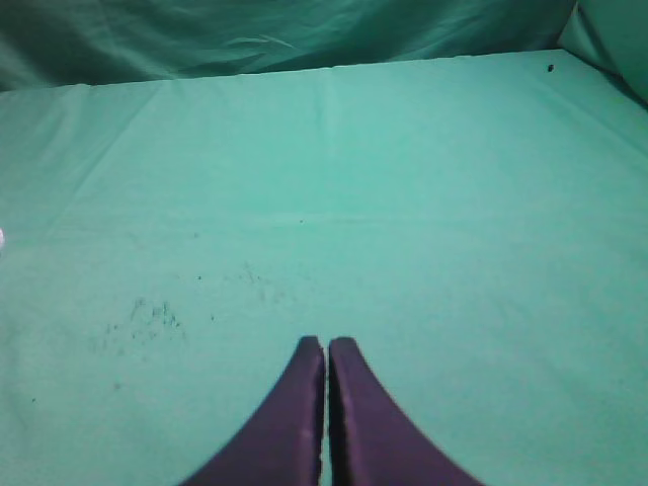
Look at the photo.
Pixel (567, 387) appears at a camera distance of 0.259 m.
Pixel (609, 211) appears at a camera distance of 0.368 m.
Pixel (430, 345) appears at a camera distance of 0.289 m.
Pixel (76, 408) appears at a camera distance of 0.282 m.
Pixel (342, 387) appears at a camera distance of 0.091 m.
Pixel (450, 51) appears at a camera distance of 0.672 m.
